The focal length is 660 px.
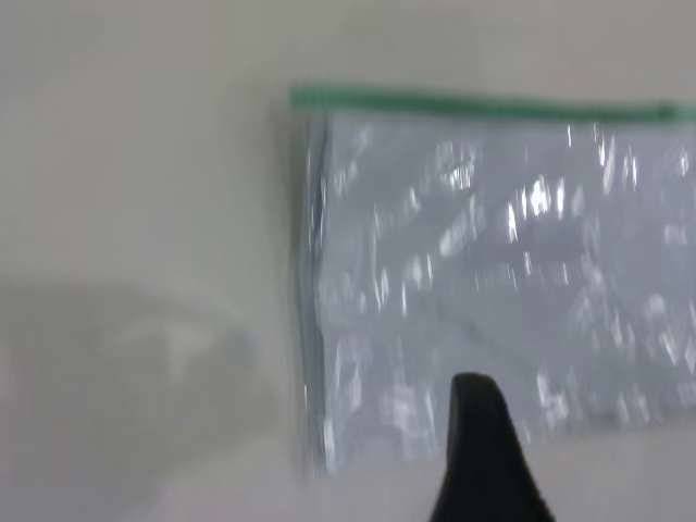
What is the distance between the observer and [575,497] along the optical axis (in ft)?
1.509

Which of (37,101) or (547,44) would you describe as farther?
(547,44)

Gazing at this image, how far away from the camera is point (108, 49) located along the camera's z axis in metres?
0.367

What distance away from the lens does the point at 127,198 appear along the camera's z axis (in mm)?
365

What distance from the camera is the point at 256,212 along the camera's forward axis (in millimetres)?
391

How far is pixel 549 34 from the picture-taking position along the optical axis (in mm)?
475

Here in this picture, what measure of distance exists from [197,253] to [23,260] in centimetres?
8.7

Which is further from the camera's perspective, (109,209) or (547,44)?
(547,44)

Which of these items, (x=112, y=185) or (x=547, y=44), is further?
(x=547, y=44)

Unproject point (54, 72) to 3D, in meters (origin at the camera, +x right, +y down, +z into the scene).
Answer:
(-0.159, -0.104, 0.356)

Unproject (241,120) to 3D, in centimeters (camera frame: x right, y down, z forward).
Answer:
(-6.7, -8.8, 39.2)

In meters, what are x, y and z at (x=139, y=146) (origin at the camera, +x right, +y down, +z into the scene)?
(-0.119, -0.068, 0.371)

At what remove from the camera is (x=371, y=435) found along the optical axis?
1.292 feet

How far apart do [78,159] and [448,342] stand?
235 millimetres

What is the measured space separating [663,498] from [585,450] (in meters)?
0.077

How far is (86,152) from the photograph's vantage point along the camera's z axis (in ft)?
1.179

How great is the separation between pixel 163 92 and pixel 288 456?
0.722 feet

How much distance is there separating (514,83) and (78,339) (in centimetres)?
32.2

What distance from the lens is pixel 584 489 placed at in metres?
0.463

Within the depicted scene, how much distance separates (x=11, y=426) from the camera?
0.340 metres

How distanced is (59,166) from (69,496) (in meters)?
0.172
